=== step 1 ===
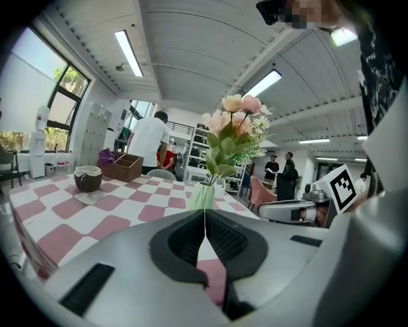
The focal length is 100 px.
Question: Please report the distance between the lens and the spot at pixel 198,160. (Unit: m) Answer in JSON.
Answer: {"result_m": 2.80}

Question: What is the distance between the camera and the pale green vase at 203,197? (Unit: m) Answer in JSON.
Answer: {"result_m": 0.18}

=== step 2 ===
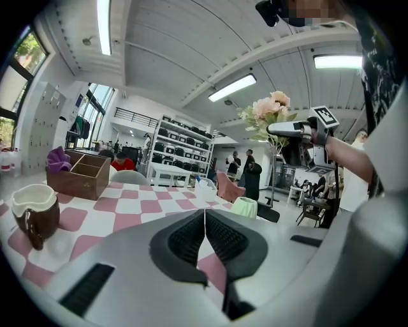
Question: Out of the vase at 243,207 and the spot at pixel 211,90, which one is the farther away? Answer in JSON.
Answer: {"result": "spot at pixel 211,90"}

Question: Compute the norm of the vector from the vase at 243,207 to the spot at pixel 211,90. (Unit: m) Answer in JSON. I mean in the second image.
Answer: {"result_m": 2.87}

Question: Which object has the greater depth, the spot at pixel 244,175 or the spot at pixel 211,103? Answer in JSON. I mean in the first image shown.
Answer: {"result": "spot at pixel 244,175"}

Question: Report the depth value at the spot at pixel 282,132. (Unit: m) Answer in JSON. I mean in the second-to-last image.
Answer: {"result_m": 3.33}

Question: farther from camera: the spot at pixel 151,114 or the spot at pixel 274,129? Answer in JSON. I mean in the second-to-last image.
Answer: {"result": "spot at pixel 151,114"}

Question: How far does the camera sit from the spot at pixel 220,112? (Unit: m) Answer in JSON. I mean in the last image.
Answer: {"result_m": 3.24}

